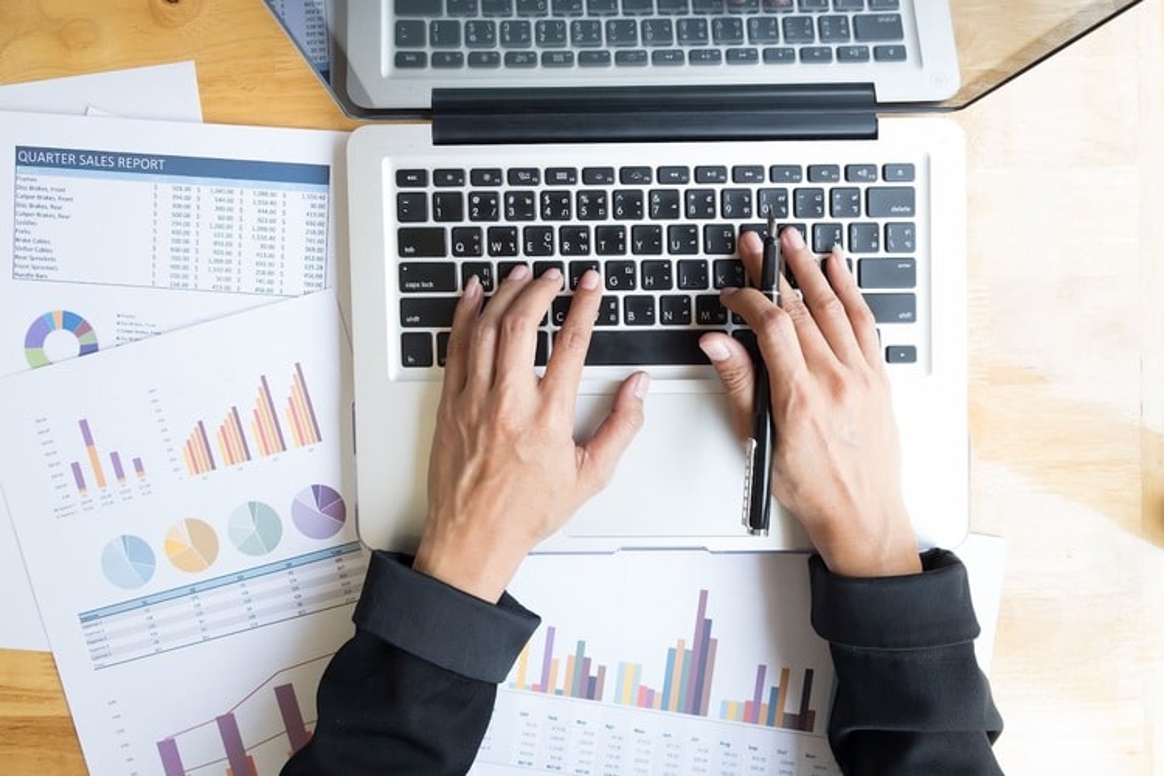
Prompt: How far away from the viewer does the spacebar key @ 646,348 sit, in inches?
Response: 28.3 inches

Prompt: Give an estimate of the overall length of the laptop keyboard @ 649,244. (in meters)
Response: 0.270 meters

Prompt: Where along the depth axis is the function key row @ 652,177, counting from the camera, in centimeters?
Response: 72.2 centimeters

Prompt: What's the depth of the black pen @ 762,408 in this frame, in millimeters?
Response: 709 millimeters

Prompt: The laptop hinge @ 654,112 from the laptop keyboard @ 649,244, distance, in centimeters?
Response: 6.9 centimeters

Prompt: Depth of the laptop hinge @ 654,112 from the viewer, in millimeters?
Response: 722 millimeters

